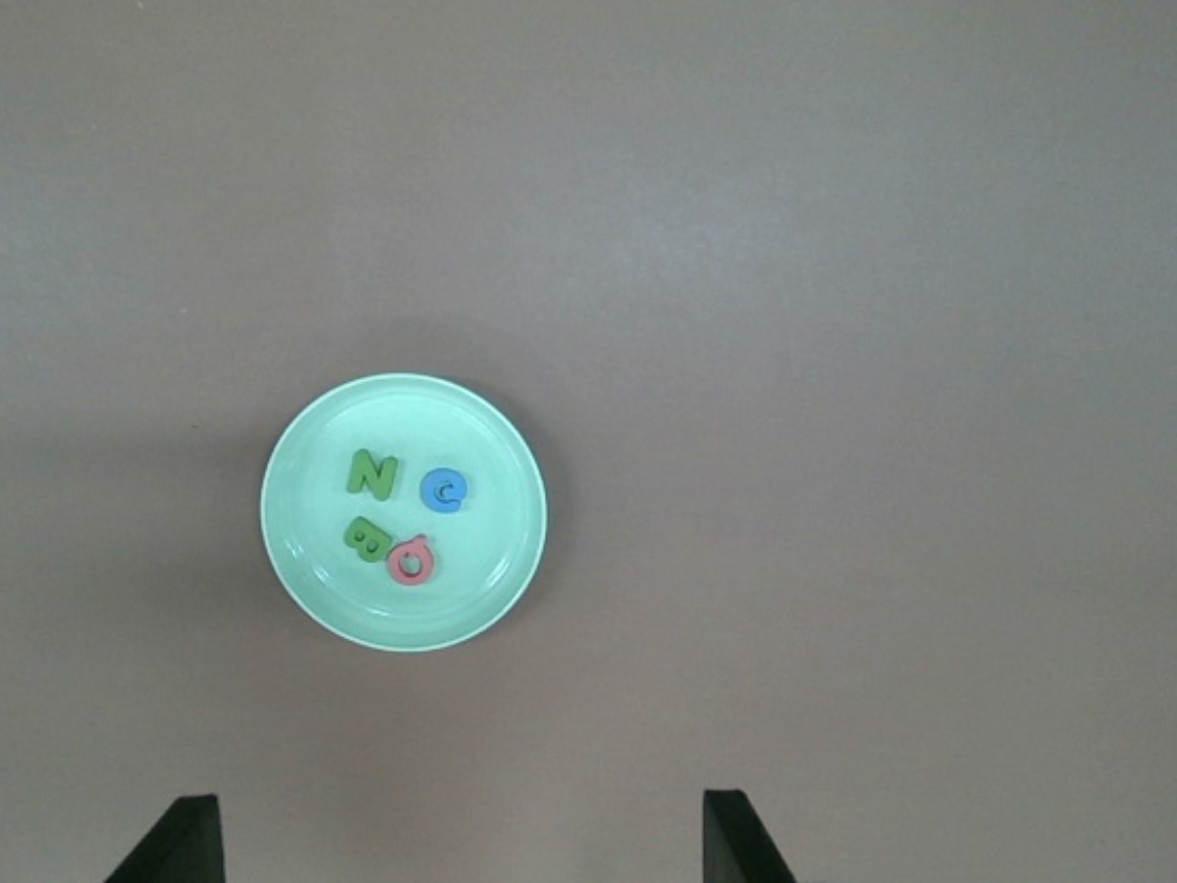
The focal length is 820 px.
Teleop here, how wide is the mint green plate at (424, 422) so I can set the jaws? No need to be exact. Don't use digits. eight inches
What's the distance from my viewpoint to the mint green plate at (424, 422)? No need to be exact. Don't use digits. twenty-two inches
